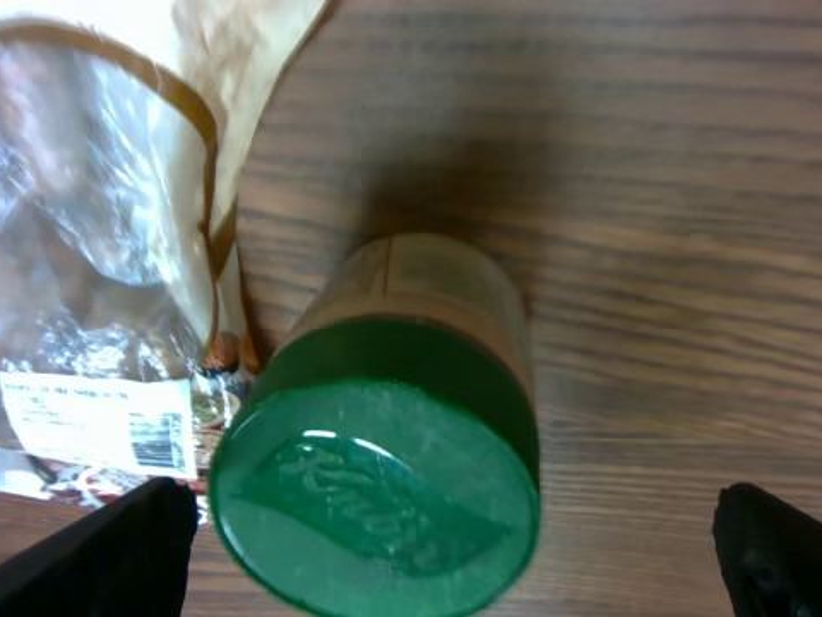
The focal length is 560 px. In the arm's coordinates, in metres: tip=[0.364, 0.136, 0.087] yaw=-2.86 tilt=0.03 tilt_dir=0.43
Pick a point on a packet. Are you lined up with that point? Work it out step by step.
Packet: at (96, 100)
Spot straight below the gripper: (466, 486)
Offset right in the picture ≈ -0.091 m
Offset up in the picture ≈ 0.061 m
Picture right, in the arm's axes = (cos(yaw), sin(yaw)) = (cos(-2.86), sin(-2.86)) = (-0.961, -0.278)
Picture up, in the arm's axes = (-sin(yaw), cos(yaw)) = (0.278, -0.961)
Move = offset right · picture right + offset up · picture up = -0.091 · (-0.961, -0.278) + 0.061 · (0.278, -0.961) = (0.104, -0.033) m
New position = tip + move = (0.364, 0.136) + (0.104, -0.033) = (0.468, 0.103) m
Length of the move = √(0.104² + (-0.033)²) = 0.109 m
Lined up (within 0.02 m)? 0.109 ≥ 0.02, so no
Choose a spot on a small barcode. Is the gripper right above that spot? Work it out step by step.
Small barcode: at (156, 434)
Spot straight below the gripper: (466, 486)
Offset right in the picture ≈ -0.096 m
Offset up in the picture ≈ -0.035 m (measured in the arm's xy plane; from this camera angle, the point appears above the landing spot)
Picture right, in the arm's axes = (cos(yaw), sin(yaw)) = (cos(-2.86), sin(-2.86)) = (-0.961, -0.278)
Picture up, in the arm's axes = (-sin(yaw), cos(yaw)) = (0.278, -0.961)
Move = offset right · picture right + offset up · picture up = -0.096 · (-0.961, -0.278) + (-0.035) · (0.278, -0.961) = (0.083, 0.060) m
New position = tip + move = (0.364, 0.136) + (0.083, 0.060) = (0.447, 0.196) m
Length of the move = √(0.083² + 0.060²) = 0.102 m
Lined up (within 0.02 m)? 0.102 ≥ 0.02, so no
